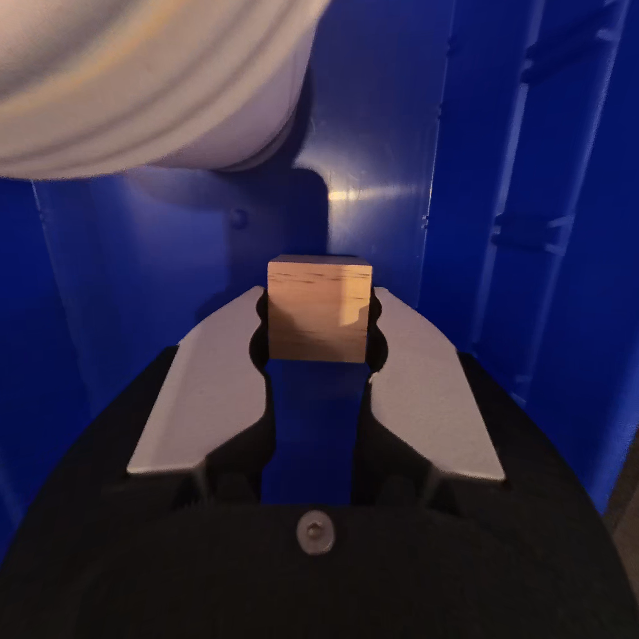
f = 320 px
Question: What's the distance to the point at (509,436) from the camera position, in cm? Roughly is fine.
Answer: I'd estimate 7cm.

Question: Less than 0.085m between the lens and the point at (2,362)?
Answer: Nope.

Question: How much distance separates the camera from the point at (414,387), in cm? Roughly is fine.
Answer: 8cm, roughly.

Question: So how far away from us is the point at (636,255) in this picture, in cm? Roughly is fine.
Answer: It's 7cm away.

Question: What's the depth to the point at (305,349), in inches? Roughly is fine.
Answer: Estimated at 5in.

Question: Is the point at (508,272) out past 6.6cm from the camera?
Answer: Yep.

